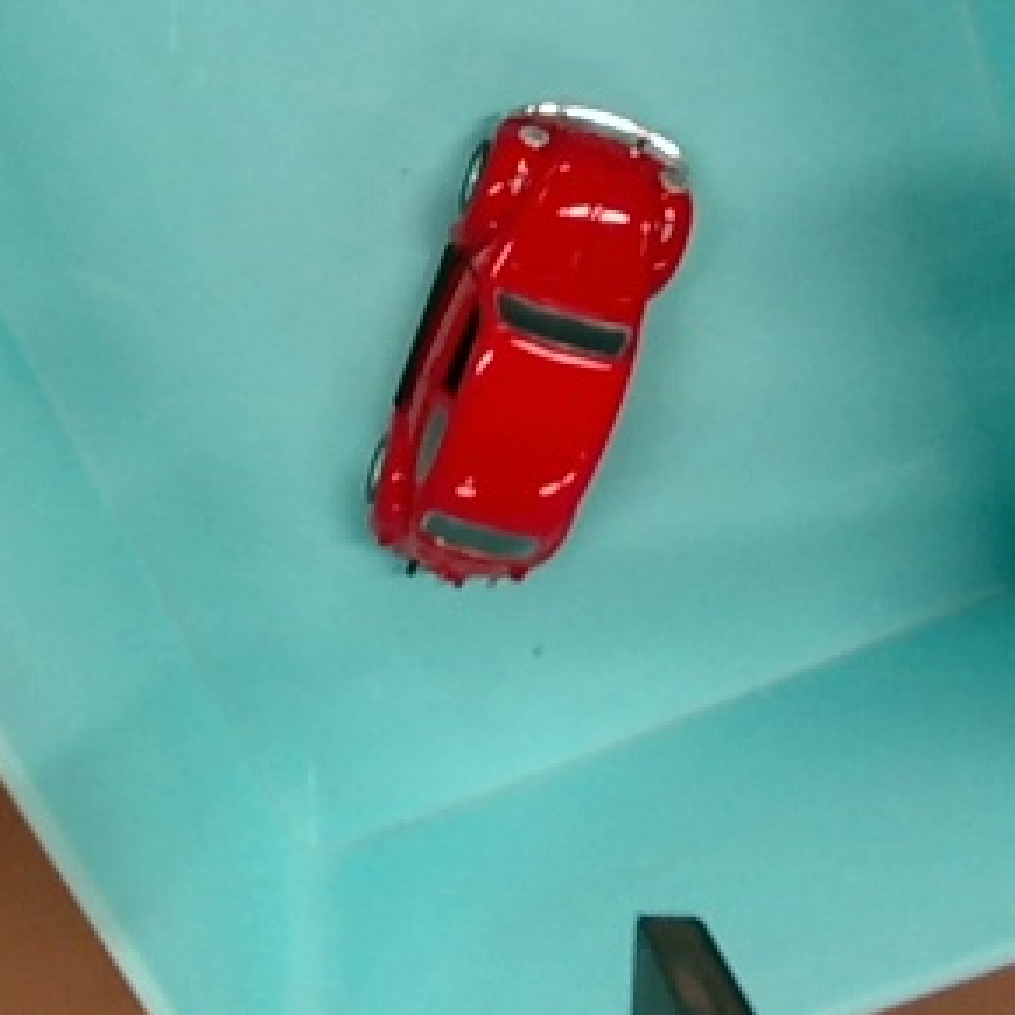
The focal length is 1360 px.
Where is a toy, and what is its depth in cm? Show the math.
Location: (526, 344)
Edge pixels: (457, 584), (607, 117)
Apparent span = sqrt((607 - 457)^2 + (584 - 117)^2) = 490 px
Real span: about 10.8 cm
Depth = focal length * real span / apparent span = 1360 * 10.8 / 490 = 30.0 cm
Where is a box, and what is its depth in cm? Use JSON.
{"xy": [85, 29], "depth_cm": 28.4}
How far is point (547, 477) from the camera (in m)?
0.29
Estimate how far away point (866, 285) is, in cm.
31.3
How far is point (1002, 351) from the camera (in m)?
0.32
